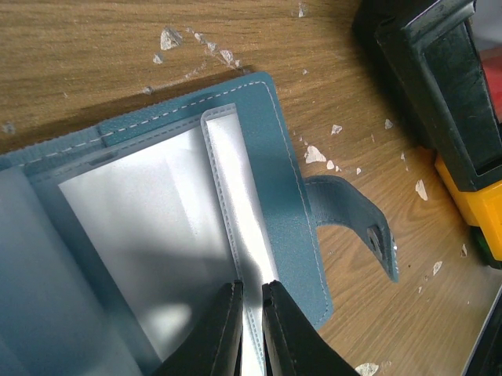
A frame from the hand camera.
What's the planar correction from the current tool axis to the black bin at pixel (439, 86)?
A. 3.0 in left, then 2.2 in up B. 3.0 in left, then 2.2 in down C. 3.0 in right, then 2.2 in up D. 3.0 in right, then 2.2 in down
C
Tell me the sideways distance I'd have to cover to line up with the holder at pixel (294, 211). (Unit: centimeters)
1.5 cm right
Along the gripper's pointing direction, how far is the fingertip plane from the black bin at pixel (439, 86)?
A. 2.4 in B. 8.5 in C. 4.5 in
A
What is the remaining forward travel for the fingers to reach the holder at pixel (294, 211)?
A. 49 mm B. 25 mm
B
